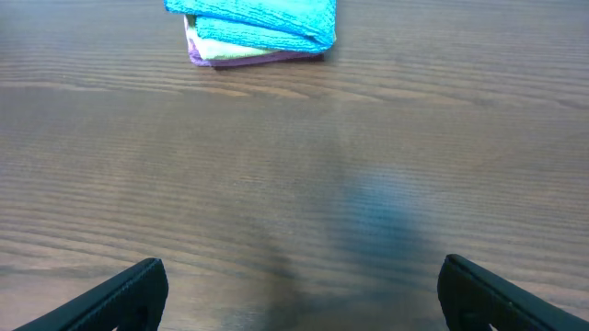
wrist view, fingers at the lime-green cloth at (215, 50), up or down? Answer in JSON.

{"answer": "up"}

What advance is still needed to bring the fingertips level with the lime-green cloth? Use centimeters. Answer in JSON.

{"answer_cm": 24.4}

